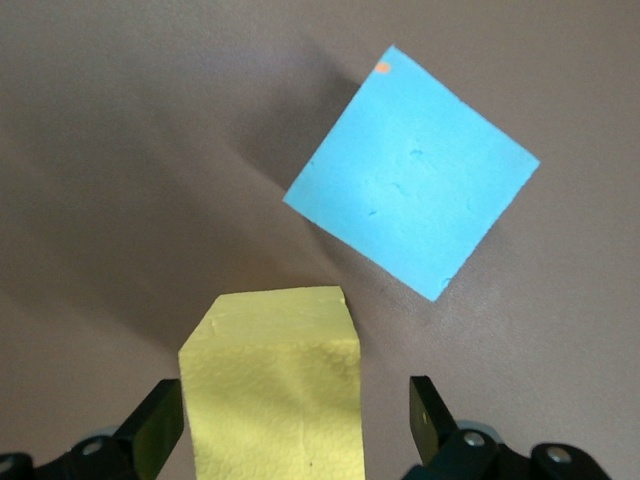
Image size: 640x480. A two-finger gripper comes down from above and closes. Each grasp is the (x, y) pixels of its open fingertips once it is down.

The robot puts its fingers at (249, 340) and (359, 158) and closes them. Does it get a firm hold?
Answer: No

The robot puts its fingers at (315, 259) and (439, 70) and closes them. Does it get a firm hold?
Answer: Yes

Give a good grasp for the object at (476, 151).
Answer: [[337, 270], [447, 83]]

